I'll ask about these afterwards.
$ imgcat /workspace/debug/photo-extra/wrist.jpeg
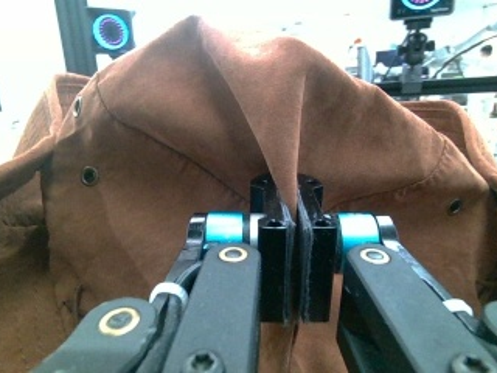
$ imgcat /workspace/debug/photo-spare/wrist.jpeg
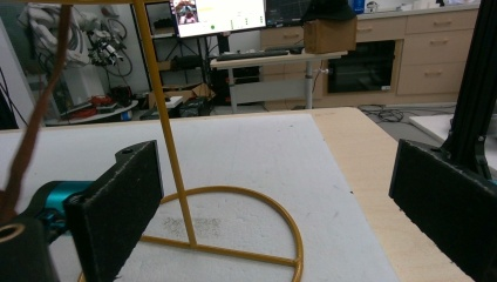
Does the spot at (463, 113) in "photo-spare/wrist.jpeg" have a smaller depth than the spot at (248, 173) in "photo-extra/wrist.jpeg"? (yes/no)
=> No
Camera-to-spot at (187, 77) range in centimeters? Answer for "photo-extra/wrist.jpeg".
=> 13.0
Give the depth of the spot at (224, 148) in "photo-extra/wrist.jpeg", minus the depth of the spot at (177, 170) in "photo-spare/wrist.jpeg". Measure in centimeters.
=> -3.5
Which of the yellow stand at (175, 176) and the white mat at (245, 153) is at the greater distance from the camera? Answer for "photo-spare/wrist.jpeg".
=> white mat
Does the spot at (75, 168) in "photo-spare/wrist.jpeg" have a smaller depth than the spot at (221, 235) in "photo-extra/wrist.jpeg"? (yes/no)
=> No
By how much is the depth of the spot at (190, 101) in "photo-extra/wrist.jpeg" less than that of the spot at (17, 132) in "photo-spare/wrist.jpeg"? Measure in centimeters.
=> 42.1
